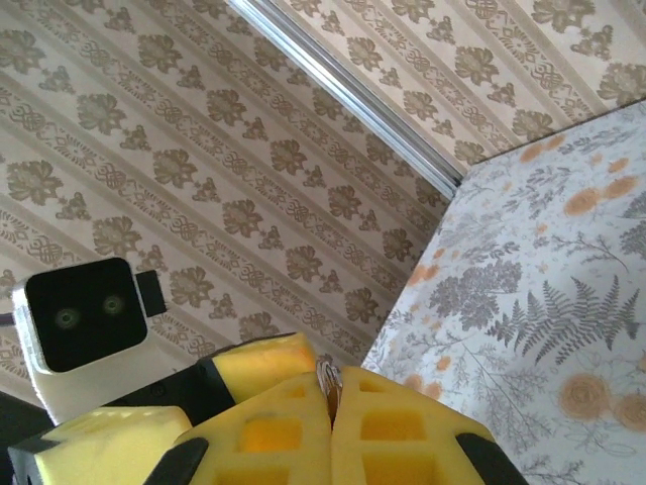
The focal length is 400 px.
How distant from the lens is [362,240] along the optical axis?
75.7 centimetres

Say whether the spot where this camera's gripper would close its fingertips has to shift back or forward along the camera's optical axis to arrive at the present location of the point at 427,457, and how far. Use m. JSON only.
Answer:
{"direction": "back", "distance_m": 0.035}

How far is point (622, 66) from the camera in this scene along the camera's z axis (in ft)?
1.55

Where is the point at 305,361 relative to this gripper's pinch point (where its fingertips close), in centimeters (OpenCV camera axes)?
(-0.8, 0.5, 4.1)

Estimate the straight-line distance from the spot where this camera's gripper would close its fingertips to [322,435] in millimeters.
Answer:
30

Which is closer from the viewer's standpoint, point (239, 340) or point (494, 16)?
point (494, 16)

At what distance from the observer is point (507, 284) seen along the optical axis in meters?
0.48

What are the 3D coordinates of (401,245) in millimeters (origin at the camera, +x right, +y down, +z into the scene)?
(150, 6, 786)

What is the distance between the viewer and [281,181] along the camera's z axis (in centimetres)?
71.0

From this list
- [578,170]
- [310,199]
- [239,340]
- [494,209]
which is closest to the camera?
[578,170]

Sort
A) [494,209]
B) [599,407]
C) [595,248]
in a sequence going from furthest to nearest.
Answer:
[494,209] > [595,248] > [599,407]

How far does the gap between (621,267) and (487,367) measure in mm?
163

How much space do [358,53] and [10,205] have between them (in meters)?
0.60

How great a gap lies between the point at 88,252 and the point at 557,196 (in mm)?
666

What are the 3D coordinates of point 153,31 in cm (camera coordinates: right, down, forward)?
(-29.0, -35.4, 65.7)

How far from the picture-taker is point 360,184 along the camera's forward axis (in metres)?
0.77

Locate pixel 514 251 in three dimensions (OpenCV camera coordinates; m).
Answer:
(0.243, 0.011, 0.506)

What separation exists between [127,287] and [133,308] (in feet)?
0.03

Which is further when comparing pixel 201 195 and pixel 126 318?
pixel 201 195

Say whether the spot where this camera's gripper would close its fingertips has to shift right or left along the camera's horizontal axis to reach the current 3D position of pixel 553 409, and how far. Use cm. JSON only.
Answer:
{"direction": "right", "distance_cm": 19.5}

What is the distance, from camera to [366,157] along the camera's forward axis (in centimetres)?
77.8

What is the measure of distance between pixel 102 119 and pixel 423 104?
54.1 cm

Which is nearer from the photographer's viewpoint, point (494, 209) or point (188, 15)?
point (494, 209)

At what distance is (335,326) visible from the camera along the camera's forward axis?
720mm

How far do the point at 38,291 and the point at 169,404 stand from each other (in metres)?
0.07

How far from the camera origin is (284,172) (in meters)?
0.71

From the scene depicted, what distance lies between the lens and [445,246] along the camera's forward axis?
656mm
